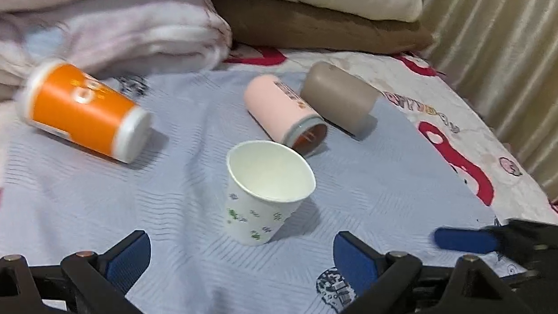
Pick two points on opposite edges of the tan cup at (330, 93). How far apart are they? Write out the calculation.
Real size ≈ 11.0 cm
Opposite edges: (304, 79), (372, 116)
Size in the image = √((372 - 304)² + (116 - 79)²) = 77 px
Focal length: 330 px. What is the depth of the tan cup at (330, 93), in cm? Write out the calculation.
Depth = focal length × real size / size in the image = 330 × 11.0 / 77 = 47.1 cm
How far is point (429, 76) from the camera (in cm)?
81.1
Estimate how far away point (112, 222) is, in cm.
29.6
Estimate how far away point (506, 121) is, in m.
0.837
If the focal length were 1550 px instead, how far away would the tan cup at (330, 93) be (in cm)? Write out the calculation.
Depth = focal length × real size / size in the image = 1550 × 11.0 / 77 = 221.4 cm
